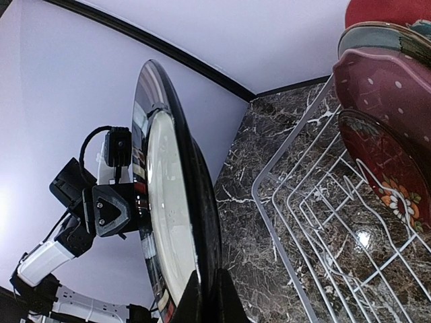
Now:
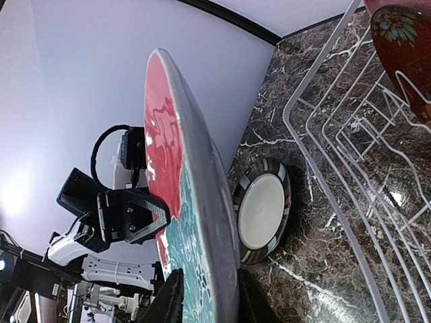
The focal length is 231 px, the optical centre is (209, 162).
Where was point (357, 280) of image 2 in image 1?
out of view
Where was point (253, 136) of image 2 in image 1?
[222, 192]
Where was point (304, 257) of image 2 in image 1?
[268, 310]
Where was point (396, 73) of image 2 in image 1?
[357, 160]
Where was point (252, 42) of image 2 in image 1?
[227, 98]
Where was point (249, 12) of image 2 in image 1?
[227, 69]
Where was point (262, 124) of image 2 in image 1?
[231, 181]
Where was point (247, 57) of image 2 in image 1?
[221, 113]
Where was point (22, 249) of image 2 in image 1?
out of view
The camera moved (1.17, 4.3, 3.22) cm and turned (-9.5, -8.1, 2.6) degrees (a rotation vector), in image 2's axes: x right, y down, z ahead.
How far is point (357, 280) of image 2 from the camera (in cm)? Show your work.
Same point in image 1: out of view, so can't triangulate
Depth by eye ≈ 21.8 cm
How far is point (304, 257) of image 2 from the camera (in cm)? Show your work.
Same point in image 1: (268, 310)
Lens distortion: too large to triangulate
Depth by eye ≈ 31.9 cm
